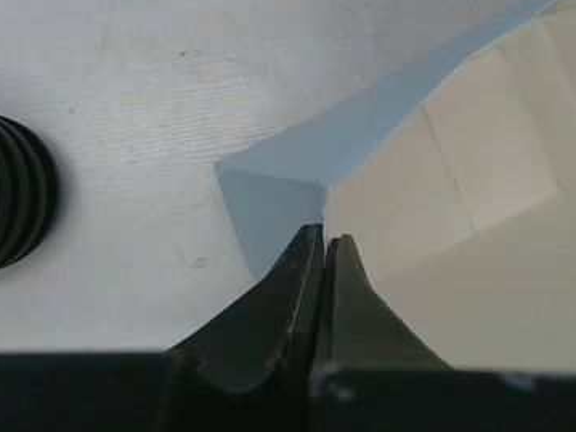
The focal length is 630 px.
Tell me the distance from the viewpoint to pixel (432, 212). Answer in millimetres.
258 millimetres.
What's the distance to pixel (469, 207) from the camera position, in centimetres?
25.9 centimetres.
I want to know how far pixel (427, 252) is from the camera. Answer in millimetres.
259 millimetres.
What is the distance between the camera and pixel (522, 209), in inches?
10.3 inches.
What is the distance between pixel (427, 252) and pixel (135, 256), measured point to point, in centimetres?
20.3 centimetres.
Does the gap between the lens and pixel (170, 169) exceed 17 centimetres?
Yes.
